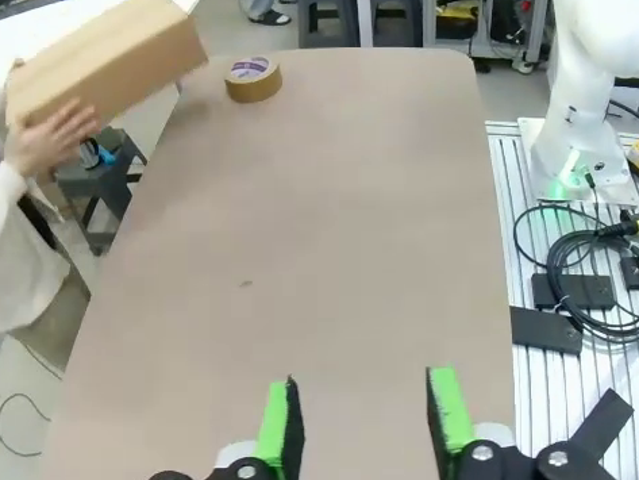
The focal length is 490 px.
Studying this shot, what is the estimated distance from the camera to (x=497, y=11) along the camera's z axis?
2.288 meters

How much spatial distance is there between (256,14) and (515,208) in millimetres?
2440

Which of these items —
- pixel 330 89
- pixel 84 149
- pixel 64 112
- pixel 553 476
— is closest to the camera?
pixel 553 476

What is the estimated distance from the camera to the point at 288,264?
0.682 m

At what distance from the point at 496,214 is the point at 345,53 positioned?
498mm

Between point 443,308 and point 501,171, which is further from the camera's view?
point 501,171

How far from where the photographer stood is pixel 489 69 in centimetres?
232.6

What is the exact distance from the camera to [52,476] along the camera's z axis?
520mm

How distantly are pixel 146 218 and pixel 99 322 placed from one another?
0.192 m

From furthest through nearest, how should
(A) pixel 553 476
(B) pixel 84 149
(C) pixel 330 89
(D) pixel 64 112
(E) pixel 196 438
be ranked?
(B) pixel 84 149
(C) pixel 330 89
(D) pixel 64 112
(E) pixel 196 438
(A) pixel 553 476

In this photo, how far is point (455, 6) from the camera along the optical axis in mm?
2339

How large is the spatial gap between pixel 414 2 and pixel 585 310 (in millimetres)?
2086

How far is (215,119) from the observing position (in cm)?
89.2

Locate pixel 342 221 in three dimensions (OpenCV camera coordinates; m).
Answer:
(0.034, -0.028, 0.715)

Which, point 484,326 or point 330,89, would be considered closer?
point 484,326

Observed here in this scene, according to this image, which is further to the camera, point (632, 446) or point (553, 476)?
point (632, 446)

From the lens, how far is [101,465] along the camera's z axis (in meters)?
0.529

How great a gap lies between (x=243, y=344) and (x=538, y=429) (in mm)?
448

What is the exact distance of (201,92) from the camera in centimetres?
95.2

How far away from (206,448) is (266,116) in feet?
1.915

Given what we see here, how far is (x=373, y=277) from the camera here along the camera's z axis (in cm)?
65.4

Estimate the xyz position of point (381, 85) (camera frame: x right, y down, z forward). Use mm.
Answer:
(118, -294, 899)

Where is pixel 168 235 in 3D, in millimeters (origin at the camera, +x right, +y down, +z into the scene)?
(-234, -7, 736)
